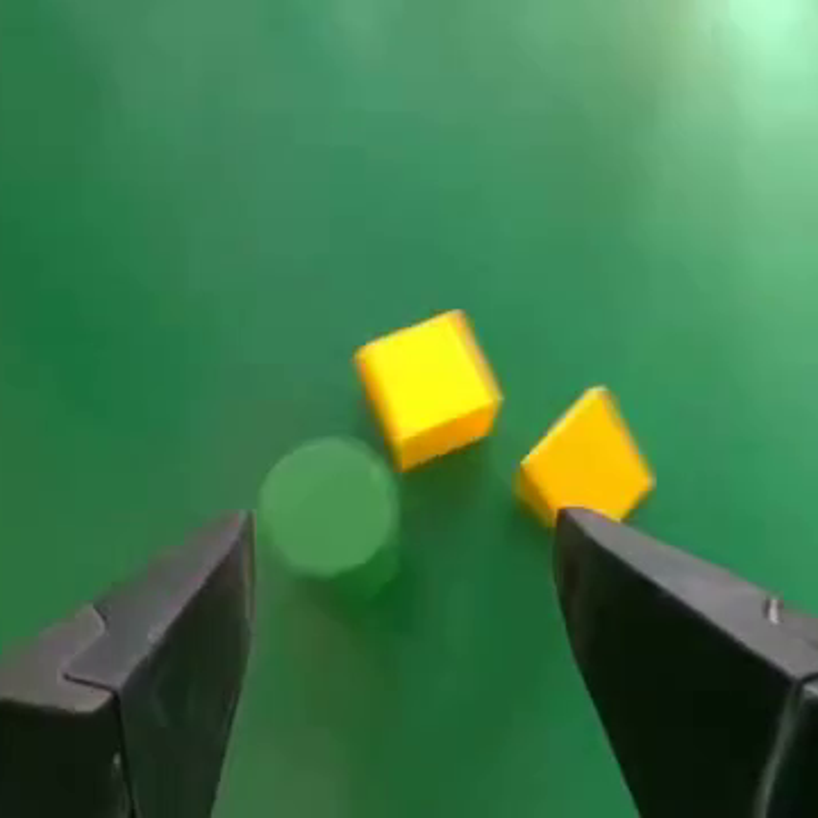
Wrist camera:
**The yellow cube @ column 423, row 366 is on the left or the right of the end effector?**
right

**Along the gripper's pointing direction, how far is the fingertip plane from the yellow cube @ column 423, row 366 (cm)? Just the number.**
10.0

